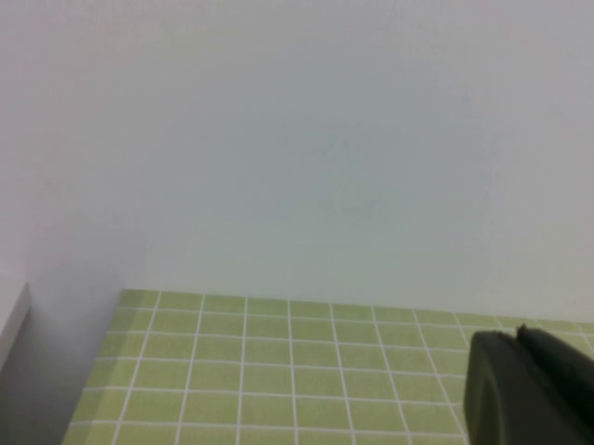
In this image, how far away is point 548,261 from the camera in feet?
2.009

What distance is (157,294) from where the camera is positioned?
2.000 ft

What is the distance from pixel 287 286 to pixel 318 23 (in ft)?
0.905

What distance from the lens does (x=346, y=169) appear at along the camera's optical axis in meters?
0.544

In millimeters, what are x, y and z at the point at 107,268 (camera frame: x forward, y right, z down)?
(591, -195, 40)

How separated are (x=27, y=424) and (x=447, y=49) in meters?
0.647

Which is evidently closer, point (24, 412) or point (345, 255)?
point (345, 255)

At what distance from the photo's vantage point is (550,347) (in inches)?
3.96

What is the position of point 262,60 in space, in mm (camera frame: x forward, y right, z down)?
(487, -27, -147)

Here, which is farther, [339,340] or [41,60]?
[339,340]

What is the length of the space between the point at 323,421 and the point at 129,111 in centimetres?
32.1

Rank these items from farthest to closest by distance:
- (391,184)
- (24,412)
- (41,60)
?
(24,412)
(391,184)
(41,60)

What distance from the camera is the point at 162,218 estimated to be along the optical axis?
564 mm

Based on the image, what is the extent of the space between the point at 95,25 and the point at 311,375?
1.180 feet

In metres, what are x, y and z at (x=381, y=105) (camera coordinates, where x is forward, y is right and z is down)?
(0.512, 0.081, -0.115)

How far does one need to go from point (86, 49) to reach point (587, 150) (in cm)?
47.1

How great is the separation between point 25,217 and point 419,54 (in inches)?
15.92

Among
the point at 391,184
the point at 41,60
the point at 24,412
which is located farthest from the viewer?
the point at 24,412

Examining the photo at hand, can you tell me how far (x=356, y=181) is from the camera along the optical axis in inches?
21.70

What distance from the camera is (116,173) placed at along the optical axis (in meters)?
0.537

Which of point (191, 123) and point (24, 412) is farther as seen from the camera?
point (24, 412)

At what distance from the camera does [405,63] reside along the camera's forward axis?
1.619 feet

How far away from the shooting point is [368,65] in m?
0.493
